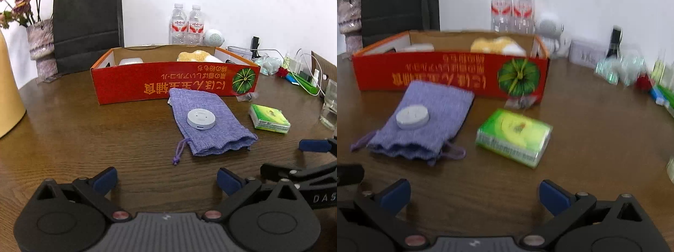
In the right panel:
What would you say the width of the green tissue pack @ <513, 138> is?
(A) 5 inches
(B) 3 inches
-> B
